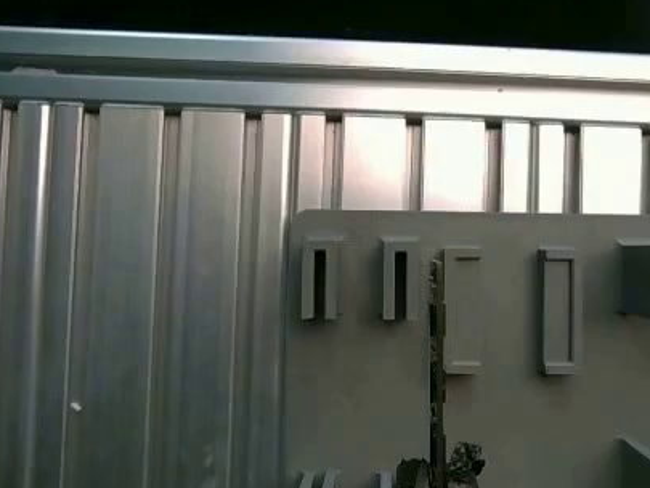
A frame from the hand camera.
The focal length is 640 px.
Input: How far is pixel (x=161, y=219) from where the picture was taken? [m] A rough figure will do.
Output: Looks like 0.32 metres.
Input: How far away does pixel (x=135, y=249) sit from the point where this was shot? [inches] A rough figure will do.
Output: The depth is 13 inches.
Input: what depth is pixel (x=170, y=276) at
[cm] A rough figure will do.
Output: 32 centimetres.
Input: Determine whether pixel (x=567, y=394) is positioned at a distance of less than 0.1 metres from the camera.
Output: no
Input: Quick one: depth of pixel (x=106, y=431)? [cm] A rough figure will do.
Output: Somewhere near 32 centimetres.
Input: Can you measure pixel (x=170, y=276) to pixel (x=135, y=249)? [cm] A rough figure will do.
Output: About 2 centimetres.
